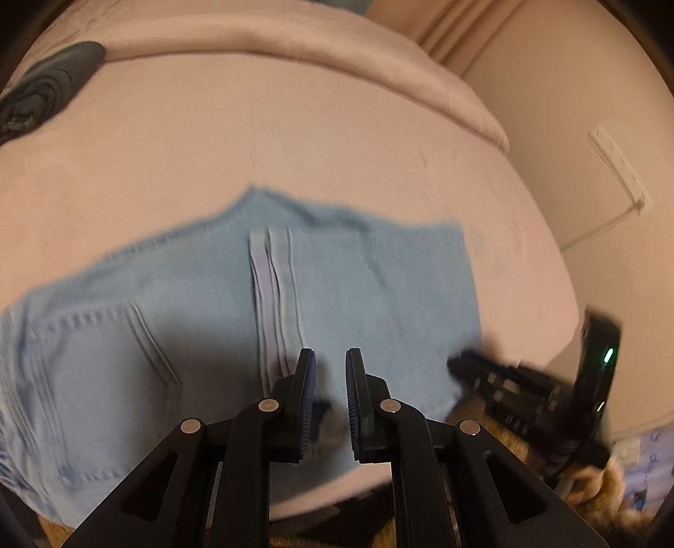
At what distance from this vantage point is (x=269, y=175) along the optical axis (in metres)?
0.23

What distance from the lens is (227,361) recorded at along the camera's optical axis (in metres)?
0.15

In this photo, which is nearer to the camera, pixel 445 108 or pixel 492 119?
pixel 445 108

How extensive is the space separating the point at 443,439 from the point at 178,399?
14.3 cm

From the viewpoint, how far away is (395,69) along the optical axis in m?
0.45

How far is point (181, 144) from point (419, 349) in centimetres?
30.8

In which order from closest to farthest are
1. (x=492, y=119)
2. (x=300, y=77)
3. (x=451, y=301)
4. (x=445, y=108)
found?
1. (x=451, y=301)
2. (x=300, y=77)
3. (x=445, y=108)
4. (x=492, y=119)

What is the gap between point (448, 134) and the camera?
50.7 centimetres

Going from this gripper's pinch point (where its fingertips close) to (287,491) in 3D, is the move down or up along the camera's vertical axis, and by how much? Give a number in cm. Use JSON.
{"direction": "down", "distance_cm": 9.6}

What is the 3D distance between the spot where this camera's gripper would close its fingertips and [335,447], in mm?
74

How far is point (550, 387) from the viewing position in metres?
0.15

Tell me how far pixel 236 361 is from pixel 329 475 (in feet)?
0.33

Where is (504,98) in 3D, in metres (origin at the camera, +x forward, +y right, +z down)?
(0.919, 0.932, -1.053)

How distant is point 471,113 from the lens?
587mm

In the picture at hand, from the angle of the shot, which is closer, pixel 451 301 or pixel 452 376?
pixel 452 376

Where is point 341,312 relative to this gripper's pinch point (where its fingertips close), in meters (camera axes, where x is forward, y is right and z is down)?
(0.064, 0.004, -0.018)

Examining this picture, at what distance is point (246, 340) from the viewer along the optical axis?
0.16m

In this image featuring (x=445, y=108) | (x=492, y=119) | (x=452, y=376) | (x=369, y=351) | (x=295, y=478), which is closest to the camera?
(x=295, y=478)

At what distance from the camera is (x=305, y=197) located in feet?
0.78

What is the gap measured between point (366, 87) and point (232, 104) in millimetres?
336

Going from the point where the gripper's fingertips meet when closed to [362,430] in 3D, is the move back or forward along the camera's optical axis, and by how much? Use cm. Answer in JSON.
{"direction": "back", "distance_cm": 6.2}

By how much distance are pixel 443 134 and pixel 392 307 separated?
50.3cm

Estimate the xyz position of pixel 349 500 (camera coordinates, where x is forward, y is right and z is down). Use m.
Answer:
(0.141, 0.009, 0.151)

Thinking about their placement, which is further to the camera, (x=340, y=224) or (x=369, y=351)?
(x=340, y=224)

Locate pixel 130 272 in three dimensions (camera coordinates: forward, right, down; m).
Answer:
(0.133, -0.136, -0.011)

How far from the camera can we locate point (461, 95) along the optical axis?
0.56m

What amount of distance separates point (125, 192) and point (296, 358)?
206mm
